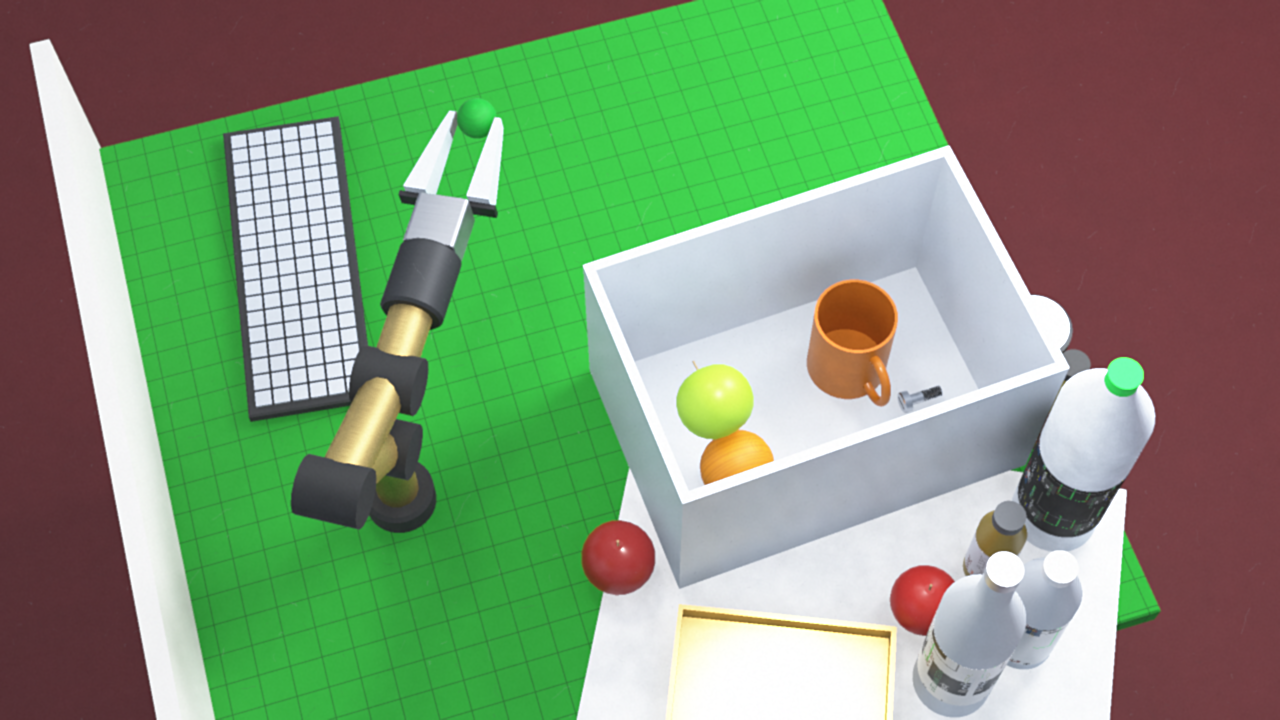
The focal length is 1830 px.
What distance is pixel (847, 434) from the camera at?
1.9 meters
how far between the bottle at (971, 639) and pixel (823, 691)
0.2 meters
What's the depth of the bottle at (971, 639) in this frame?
1.6 meters
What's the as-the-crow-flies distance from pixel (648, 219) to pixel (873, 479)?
0.4 meters
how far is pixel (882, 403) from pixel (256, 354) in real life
0.7 meters
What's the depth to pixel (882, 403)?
1.9 meters
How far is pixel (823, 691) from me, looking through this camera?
1.8 meters
